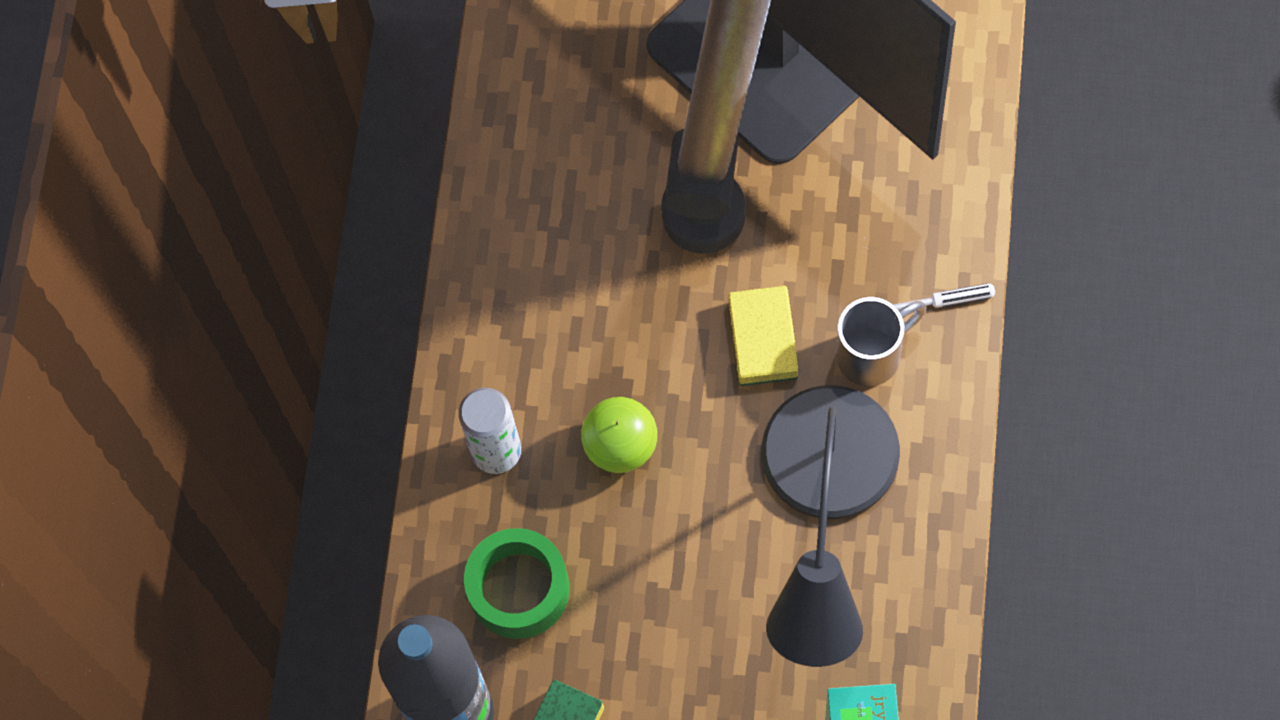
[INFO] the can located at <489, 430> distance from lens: 2.8 metres
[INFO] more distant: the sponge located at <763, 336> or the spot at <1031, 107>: the spot at <1031, 107>
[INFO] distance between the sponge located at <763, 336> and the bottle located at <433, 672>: 0.6 metres
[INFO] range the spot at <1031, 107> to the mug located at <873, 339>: 1.1 metres
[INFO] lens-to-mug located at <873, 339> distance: 3.0 metres
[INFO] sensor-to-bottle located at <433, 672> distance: 2.6 metres
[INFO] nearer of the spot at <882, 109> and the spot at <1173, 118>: the spot at <882, 109>
